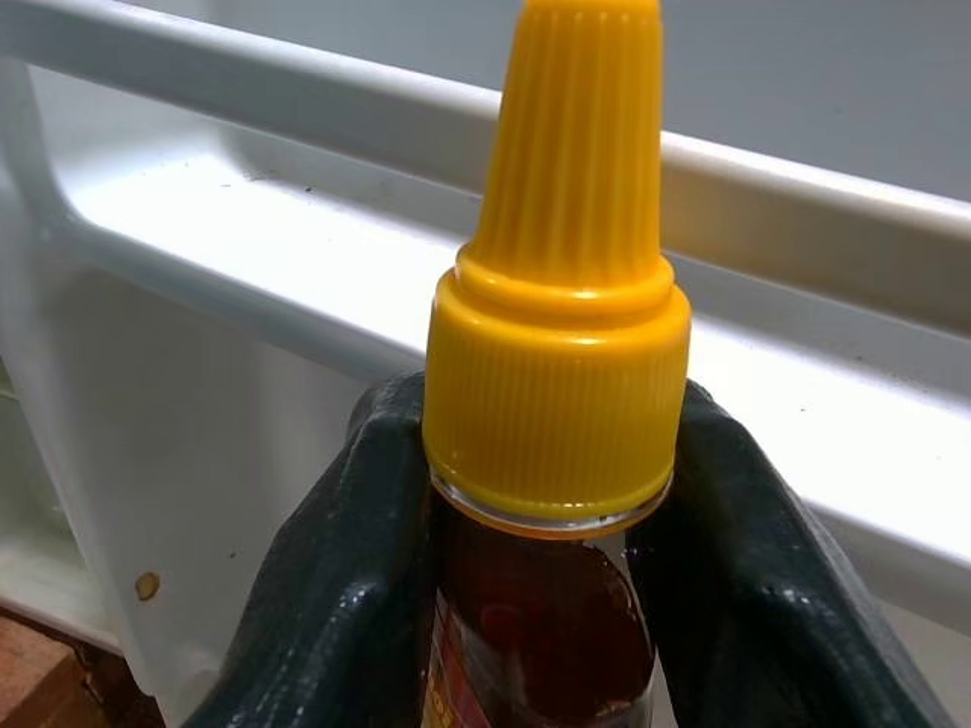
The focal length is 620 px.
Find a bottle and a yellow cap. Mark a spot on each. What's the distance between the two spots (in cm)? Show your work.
Bottle: pixel (557, 370), depth ≈ 5.6 cm
Yellow cap: pixel (557, 337), depth ≈ 5.6 cm
Offset across the image ≈ 0.3 cm
Depth offset = 5.6 - 5.6 = 0.0 cm
Distance = sqrt(offset across the image^2 + depth offset^2) = sqrt(0.3^2 + 0.0^2) = 0.3 cm
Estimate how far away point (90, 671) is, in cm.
69.6
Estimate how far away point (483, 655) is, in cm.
7.1
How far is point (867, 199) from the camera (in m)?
0.07
